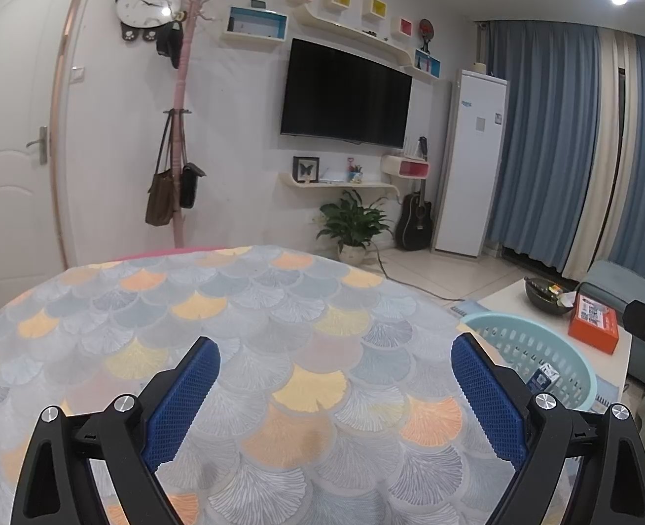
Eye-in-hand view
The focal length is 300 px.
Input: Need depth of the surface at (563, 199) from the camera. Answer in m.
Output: Roughly 1.986 metres.
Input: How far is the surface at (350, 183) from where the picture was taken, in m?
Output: Roughly 2.060 metres.
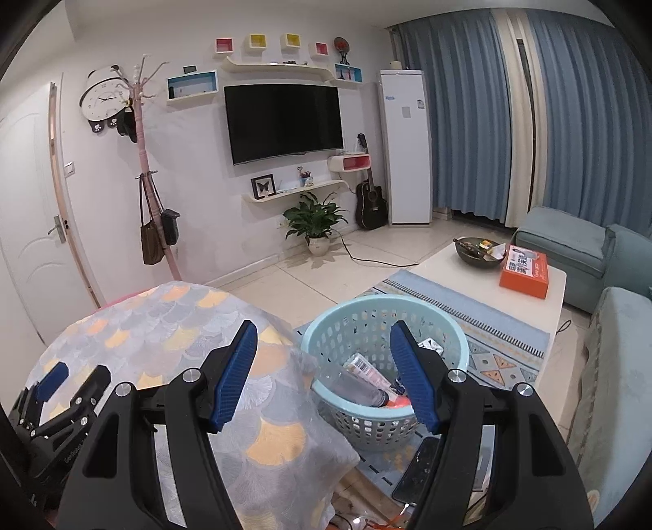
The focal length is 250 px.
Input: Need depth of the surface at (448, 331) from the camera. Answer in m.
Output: Roughly 0.385 metres.
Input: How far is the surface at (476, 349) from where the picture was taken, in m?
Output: Roughly 0.601 metres.
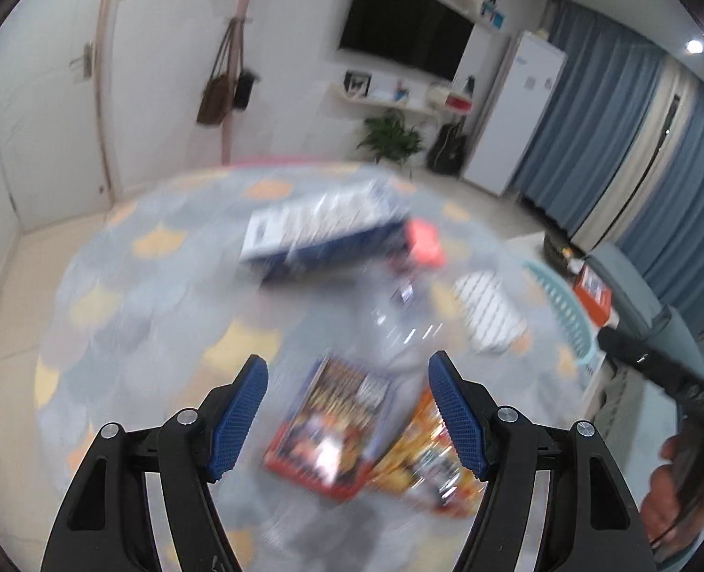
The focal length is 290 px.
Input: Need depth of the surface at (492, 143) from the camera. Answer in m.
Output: Roughly 2.190 metres.
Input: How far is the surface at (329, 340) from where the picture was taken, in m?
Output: Roughly 0.220 metres.
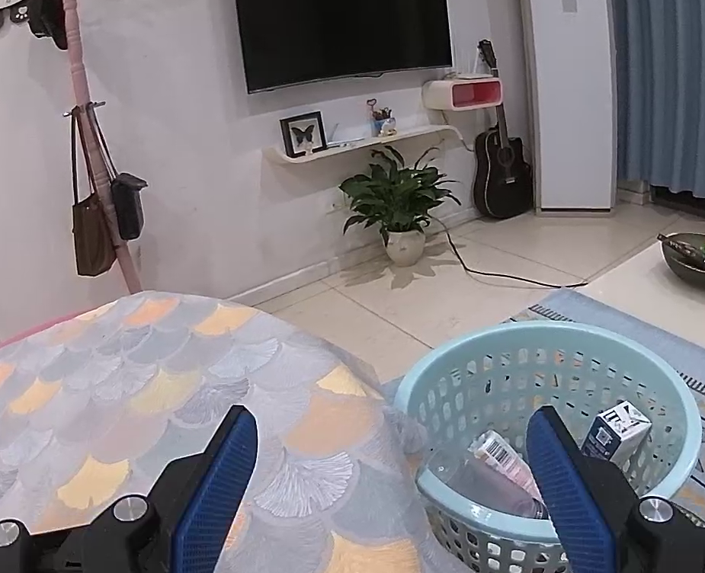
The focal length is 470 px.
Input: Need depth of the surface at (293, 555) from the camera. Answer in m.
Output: Roughly 0.193 metres.
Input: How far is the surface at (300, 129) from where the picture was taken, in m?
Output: Roughly 1.922 metres.
